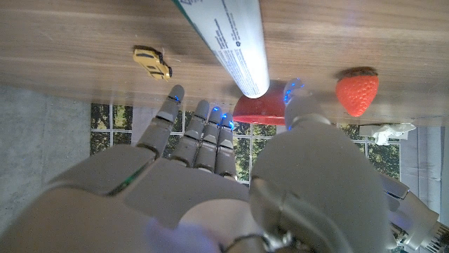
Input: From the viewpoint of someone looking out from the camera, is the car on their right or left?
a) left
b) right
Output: a
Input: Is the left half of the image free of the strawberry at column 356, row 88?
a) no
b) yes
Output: b
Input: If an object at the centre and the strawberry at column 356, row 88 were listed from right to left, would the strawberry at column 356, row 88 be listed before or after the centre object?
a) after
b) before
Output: b
